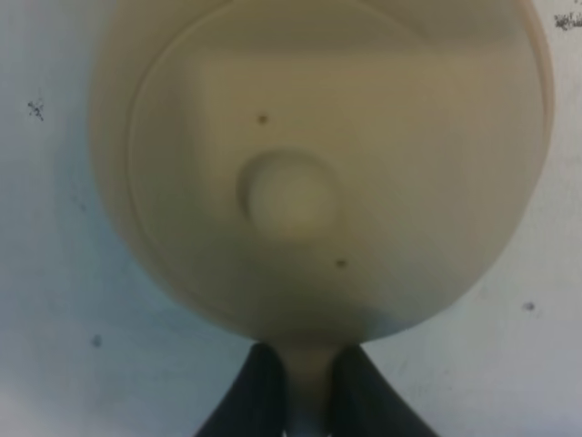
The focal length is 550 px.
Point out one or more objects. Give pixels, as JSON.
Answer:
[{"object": "knobbed lid", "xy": [291, 195]}]

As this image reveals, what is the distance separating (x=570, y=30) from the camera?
0.135 meters

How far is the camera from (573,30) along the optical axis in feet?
0.442
